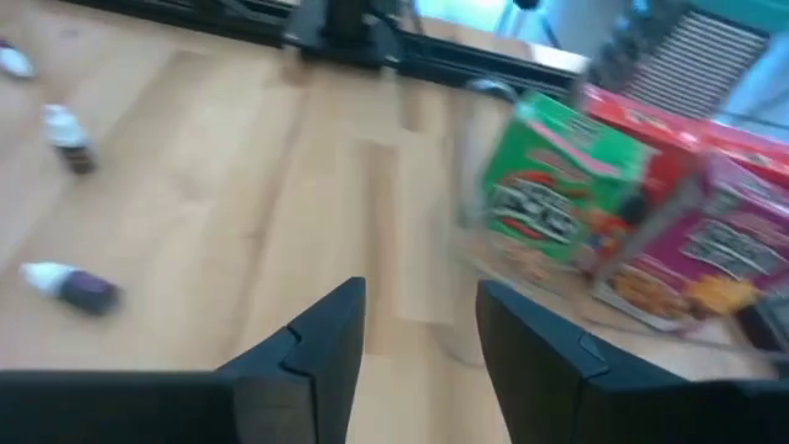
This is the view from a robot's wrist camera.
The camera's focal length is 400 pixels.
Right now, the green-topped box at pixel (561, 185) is 15 cm from the gripper tips.
